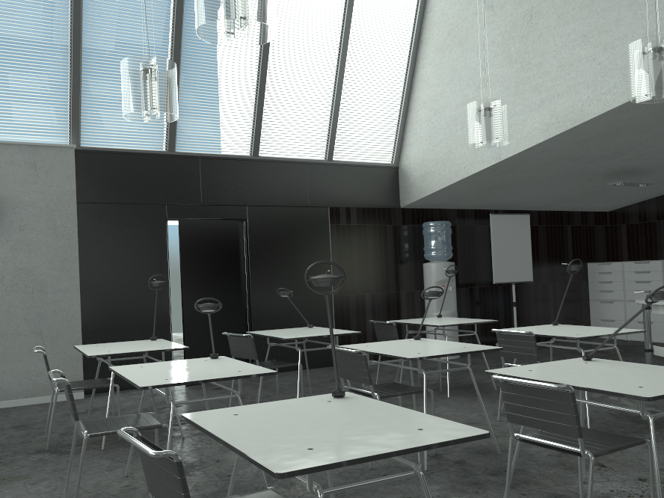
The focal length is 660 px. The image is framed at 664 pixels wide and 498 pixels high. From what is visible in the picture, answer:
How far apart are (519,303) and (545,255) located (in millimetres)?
894

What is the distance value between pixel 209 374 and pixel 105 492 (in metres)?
0.96

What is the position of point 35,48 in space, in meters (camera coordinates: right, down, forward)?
(-2.89, -1.95, 6.55)

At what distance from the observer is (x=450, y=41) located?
786cm

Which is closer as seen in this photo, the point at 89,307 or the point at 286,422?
the point at 286,422

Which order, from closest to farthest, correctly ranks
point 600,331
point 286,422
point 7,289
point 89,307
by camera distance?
point 286,422 → point 600,331 → point 7,289 → point 89,307

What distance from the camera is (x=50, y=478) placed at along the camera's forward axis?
13.0ft

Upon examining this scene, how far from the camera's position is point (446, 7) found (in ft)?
26.0

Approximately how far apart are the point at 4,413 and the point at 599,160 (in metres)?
6.65

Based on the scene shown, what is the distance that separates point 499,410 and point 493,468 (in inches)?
47.4

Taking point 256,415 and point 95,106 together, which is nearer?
point 256,415

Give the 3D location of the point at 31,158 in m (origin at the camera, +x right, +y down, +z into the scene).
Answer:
(-2.93, -0.88, 6.52)

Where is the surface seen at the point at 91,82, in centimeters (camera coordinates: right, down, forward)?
(-246, -170, 686)

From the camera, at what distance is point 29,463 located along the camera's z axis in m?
4.30

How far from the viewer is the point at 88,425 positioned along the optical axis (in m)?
3.45

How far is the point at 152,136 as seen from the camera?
729 centimetres

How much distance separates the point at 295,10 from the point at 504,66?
95.7 inches

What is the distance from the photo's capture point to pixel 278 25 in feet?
24.9

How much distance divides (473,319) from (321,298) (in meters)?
2.30

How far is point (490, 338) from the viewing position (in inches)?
368

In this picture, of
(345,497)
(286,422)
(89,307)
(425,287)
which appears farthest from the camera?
(425,287)

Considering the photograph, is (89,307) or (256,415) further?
(89,307)

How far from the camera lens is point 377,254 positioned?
8.53m
